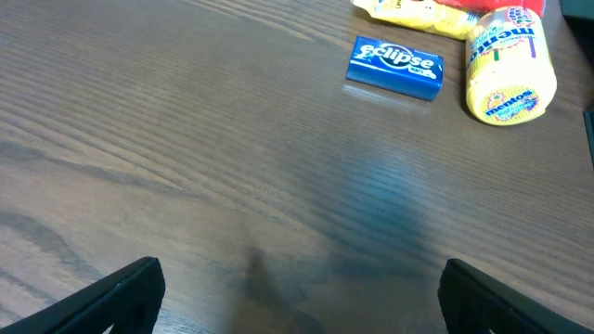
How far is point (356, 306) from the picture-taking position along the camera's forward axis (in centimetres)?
17.2

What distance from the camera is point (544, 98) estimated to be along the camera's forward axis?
21.5 centimetres

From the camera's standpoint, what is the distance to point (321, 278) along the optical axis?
0.583ft

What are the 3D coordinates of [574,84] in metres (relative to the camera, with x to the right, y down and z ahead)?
(0.266, -0.080, 0.288)

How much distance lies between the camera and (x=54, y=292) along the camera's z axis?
0.162 m

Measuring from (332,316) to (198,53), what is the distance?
23.2 cm

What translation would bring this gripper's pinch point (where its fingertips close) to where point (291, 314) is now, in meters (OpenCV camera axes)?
(-0.003, 0.048, 0.072)

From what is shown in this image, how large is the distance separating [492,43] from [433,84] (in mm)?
53

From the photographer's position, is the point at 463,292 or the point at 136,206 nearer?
the point at 463,292

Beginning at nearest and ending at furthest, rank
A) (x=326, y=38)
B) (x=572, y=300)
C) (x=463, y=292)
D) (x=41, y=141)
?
1. (x=463, y=292)
2. (x=572, y=300)
3. (x=41, y=141)
4. (x=326, y=38)

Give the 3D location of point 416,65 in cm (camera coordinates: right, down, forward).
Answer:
(9.6, -8.4, 24.6)

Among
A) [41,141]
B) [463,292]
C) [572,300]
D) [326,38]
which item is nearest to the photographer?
[463,292]

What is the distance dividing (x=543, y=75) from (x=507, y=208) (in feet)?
0.315

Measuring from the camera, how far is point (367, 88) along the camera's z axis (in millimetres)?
259

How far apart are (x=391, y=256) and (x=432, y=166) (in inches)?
3.14

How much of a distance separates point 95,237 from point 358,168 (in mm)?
174

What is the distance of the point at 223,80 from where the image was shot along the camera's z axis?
0.817 ft

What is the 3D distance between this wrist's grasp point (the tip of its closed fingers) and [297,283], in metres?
0.087

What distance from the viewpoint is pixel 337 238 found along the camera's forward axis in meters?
0.190

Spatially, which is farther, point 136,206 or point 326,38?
point 326,38

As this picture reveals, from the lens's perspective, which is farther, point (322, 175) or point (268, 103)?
point (268, 103)

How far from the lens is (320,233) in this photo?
192mm

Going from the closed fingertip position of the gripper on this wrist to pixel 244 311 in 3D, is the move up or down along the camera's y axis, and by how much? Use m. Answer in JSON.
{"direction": "down", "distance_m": 0.045}

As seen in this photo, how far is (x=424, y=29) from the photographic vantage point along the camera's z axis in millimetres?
298

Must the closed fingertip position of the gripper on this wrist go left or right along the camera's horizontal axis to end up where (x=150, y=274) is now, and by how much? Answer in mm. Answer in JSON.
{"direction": "left", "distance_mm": 43}

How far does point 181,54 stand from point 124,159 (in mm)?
109

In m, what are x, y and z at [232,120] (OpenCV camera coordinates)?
(-0.051, -0.036, 0.230)
